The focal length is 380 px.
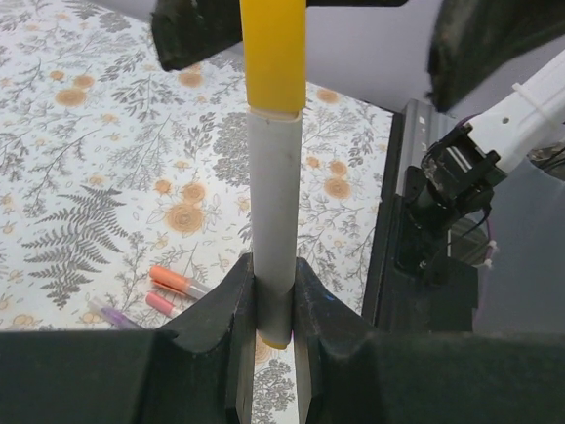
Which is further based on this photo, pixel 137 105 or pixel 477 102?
pixel 477 102

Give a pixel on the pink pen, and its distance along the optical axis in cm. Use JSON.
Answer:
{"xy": [157, 304], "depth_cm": 38.6}

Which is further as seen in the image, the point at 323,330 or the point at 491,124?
the point at 491,124

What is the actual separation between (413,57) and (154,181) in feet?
1.613

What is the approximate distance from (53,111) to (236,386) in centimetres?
57.4

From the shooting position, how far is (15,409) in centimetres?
2.9

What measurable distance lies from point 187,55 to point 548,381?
101 millimetres

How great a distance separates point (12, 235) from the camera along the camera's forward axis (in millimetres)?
402

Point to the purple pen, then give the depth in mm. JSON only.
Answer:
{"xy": [114, 318], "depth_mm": 367}

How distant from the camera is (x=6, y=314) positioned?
355 millimetres

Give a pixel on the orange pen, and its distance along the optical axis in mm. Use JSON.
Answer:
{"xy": [174, 280], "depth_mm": 392}

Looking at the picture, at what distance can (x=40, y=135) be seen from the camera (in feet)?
1.609

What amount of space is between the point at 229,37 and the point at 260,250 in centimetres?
6.3

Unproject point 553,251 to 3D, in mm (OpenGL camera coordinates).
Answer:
(411, -61, -577)

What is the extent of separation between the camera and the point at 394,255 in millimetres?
501

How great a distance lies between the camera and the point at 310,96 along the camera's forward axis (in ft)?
2.208

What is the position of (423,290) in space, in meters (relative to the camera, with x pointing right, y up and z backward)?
(0.177, -0.099, -0.479)

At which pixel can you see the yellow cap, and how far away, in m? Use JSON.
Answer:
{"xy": [273, 49], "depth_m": 0.074}

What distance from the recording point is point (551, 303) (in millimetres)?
515

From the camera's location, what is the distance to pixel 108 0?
74.4 cm
